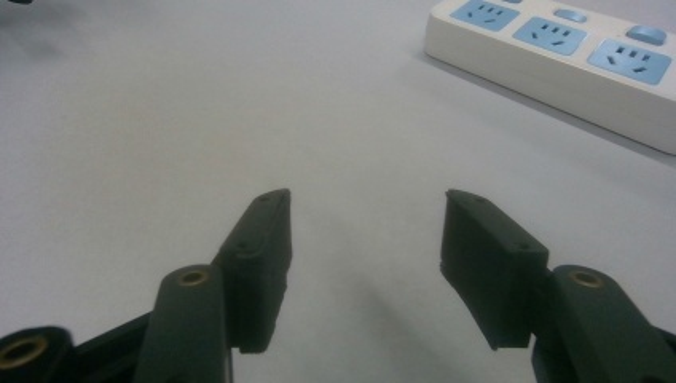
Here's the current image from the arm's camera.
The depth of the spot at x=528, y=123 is 200 mm.
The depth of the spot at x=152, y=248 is 153 mm.
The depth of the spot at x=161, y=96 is 220 mm.
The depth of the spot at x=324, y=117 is 205 mm.
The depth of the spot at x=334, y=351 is 126 mm.
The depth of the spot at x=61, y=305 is 137 mm.
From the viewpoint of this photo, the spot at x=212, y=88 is 225 mm away.
